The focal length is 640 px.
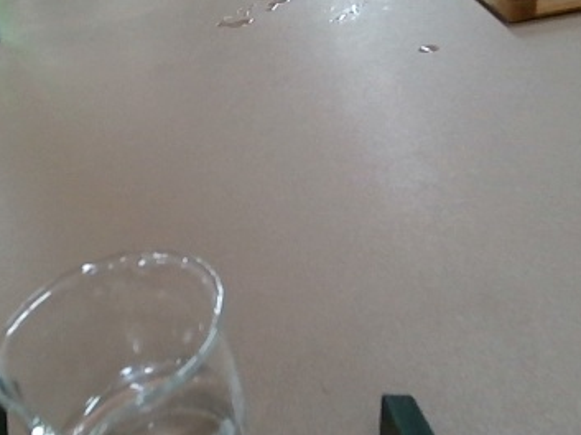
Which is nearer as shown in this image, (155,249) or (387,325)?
(387,325)

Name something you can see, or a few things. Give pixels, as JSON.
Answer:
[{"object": "small glass", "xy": [130, 409]}]

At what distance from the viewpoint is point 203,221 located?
10.34 inches

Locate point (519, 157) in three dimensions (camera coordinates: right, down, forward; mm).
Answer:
(92, -25, 264)

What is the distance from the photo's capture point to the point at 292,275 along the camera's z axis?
8.82 inches

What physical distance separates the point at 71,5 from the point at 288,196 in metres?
0.512

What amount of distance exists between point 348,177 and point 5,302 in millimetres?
146

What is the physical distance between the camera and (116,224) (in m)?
0.272

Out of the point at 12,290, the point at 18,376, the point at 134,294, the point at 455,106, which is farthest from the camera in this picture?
the point at 455,106

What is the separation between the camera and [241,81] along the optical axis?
0.388 m

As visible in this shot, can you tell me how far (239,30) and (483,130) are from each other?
0.247 meters

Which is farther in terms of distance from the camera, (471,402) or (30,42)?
(30,42)

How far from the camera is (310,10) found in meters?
0.487

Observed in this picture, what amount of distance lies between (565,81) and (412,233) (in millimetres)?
138

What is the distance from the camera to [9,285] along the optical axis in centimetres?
24.6

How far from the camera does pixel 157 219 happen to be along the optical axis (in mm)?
270

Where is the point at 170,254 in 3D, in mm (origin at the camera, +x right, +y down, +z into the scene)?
(-47, 14, 247)

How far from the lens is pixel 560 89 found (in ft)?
1.009
